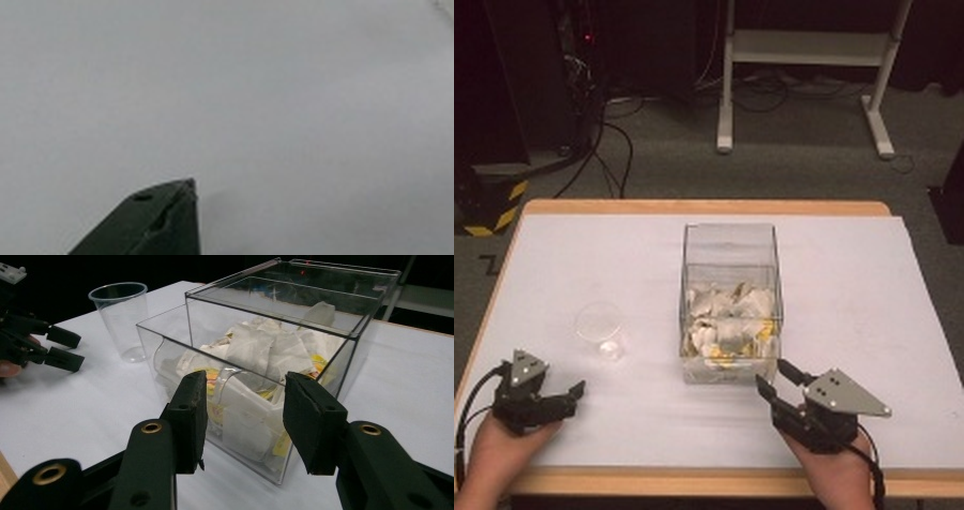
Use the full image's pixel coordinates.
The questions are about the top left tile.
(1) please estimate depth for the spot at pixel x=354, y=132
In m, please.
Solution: The spot at pixel x=354, y=132 sits about 0.122m away.
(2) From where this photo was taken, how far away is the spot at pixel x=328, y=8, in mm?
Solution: The depth is 145mm.
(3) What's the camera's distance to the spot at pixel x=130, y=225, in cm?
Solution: Maybe 7.9cm.
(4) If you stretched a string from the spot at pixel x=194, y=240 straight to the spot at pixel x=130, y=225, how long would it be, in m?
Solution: Roughly 0.016m in a straight line.
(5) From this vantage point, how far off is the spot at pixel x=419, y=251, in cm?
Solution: It's roughly 10.3cm from the lens.
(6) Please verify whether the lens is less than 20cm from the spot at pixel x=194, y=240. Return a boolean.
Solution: true
